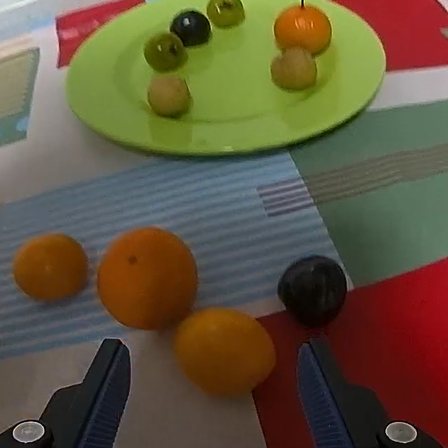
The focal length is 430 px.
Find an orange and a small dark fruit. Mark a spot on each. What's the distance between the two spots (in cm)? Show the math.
Orange: at (146, 274), depth ≈ 16.1 cm
Small dark fruit: at (314, 283), depth ≈ 16.4 cm
Difference across the image ≈ 6.4 cm
Depth difference = 16.4 - 16.1 = 0.3 cm
Straight-line distance = √(difference across the image² + depth difference²) = √(6.4² + 0.3²) = 6.4 cm
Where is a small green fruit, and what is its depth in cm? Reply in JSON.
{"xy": [165, 54], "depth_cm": 27.9}
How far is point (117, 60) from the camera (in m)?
0.299
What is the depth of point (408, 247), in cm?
19.3
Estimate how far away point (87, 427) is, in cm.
8.0
